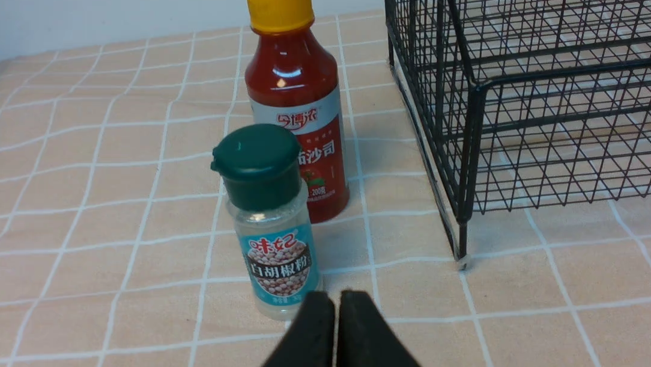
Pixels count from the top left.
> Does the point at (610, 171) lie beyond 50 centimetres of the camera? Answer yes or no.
no
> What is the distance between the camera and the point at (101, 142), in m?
approximately 0.430 metres
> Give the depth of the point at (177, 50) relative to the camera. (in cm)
approximately 54.1 centimetres
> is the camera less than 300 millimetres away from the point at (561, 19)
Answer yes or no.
no
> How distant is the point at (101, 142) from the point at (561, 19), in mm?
approximately 410 millimetres
